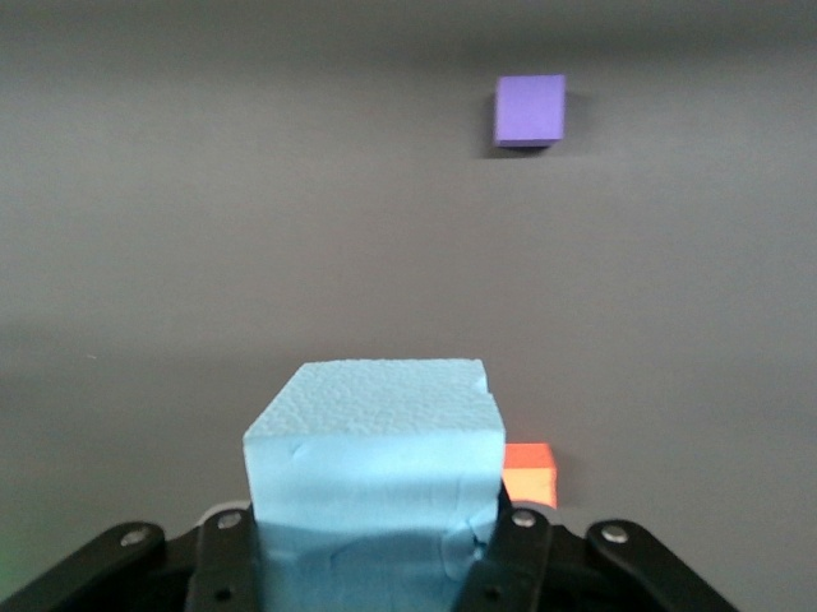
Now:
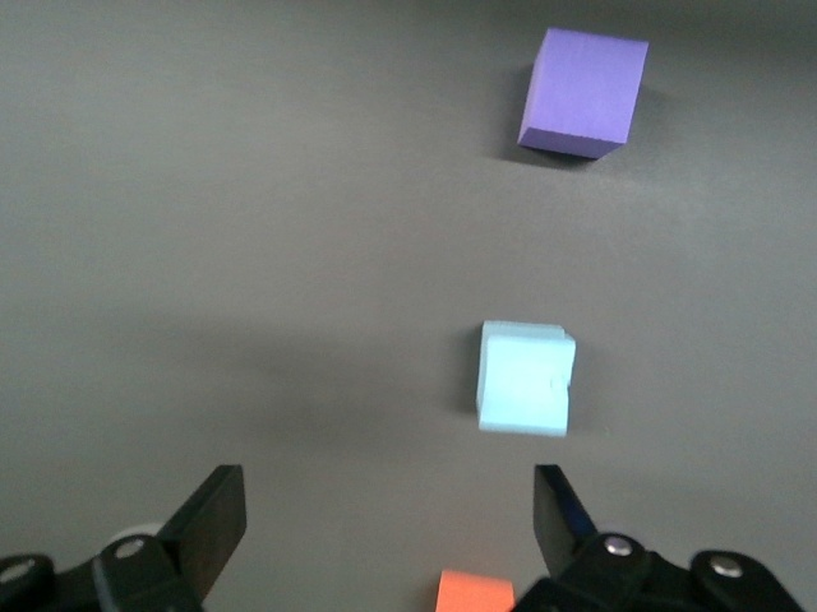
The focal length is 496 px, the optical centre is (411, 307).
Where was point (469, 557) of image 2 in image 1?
[512, 428]
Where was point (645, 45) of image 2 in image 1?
[562, 76]
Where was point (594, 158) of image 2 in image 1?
[546, 146]
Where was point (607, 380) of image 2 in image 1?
[582, 291]
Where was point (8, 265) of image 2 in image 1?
[168, 290]
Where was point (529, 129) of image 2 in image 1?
[500, 140]
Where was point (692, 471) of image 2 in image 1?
[650, 341]
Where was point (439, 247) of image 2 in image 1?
[455, 224]
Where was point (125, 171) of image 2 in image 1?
[237, 212]
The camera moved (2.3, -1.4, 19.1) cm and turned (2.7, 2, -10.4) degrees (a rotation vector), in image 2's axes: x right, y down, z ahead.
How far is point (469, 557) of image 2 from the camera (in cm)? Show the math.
In image 1: (512, 428)
Lens distortion: small
Corrected for the turn = (512, 428) rotated by (-2.7, -2, 10.4) degrees = (470, 467)
Shift in y = 467 − 557 = -90 px
Pixels from centre = 467 − 307 = 160 px
Depth = (focal length × move down − pixels from centre × move ahead) ÷ shift = (496 × (-1.4) − 160 × 19.1) ÷ (-90) = (-694.4 − 3056) ÷ (-90) = -3750.4 ÷ (-90) = 41.7 cm
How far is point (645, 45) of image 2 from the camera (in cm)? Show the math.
In image 1: (562, 76)
Lens distortion: small
Corrected for the turn = (562, 76) rotated by (-2.7, -2, 10.4) degrees = (576, 134)
Shift in y = 134 − 45 = 89 px
Pixels from centre = 134 − 307 = -173 px
Depth = (focal length × move down − pixels from centre × move ahead) ÷ shift = (496 × (-1.4) − (-173) × 19.1) ÷ 89 = (-694.4 − (-3304.3)) ÷ 89 = 2609.9 ÷ 89 = 29.3 cm
